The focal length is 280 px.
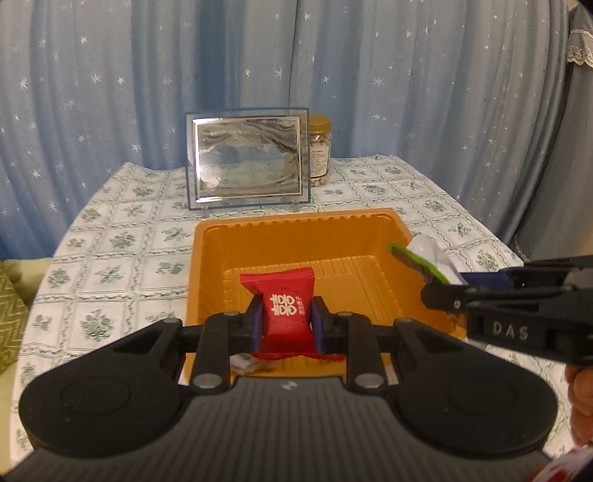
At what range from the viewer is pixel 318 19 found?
0.50m

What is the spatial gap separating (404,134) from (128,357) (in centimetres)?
93.6

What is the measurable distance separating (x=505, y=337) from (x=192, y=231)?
0.42 m

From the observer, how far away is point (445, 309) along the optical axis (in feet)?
0.49

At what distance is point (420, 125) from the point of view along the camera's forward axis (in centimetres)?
79.5

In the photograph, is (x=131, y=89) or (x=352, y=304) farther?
(x=131, y=89)

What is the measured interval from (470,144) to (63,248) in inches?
44.66

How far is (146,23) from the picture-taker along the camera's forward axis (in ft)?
1.41

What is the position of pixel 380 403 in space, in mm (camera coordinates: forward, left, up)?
(51, -21, -38)

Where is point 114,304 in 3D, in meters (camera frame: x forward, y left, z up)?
(0.300, 0.226, -0.090)

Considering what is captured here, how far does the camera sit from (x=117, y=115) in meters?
0.53

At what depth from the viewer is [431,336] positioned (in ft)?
0.26

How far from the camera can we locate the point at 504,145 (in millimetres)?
903

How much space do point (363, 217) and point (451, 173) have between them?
0.72 metres

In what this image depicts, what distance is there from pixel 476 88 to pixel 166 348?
1.00 metres

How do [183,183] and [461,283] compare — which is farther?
[183,183]

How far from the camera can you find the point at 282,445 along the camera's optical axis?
41 mm

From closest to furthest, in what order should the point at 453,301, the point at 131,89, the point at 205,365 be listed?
the point at 205,365 → the point at 453,301 → the point at 131,89

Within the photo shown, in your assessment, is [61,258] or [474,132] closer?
[61,258]

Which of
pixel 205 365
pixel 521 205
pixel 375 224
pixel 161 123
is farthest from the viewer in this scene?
pixel 521 205

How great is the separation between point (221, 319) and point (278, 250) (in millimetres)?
268

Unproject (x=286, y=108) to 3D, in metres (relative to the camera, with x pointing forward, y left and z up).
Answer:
(0.446, 0.004, 0.219)

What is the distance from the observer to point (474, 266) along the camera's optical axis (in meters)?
0.38
